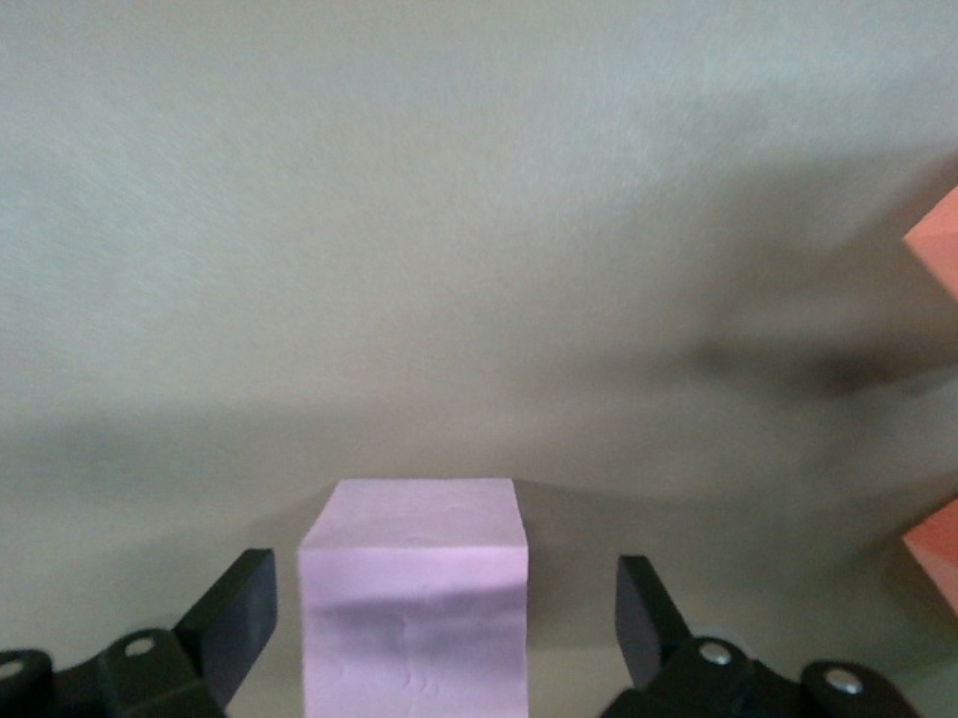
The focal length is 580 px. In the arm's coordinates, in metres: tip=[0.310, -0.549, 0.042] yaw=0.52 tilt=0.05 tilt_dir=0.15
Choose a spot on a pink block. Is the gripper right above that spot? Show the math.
Pink block: at (413, 564)
Going straight down, the gripper lands at: (447, 584)
Gap right in the image ≈ -0.009 m
Gap up in the image ≈ 0.010 m
Image right, in the arm's axes = (cos(yaw), sin(yaw)) = (cos(0.52), sin(0.52)) = (0.868, 0.497)
Image up, in the arm's axes = (-sin(yaw), cos(yaw)) = (-0.497, 0.868)
Move = gap right · image right + gap up · image up = -0.009 · (0.868, 0.497) + 0.010 · (-0.497, 0.868) = (-0.013, 0.004) m
New position = tip + move = (0.310, -0.549) + (-0.013, 0.004) = (0.297, -0.545) m
Length of the move = √((-0.013)² + 0.004²) = 0.014 m
Lined up (within 0.02 m)? 0.014 < 0.02, so yes
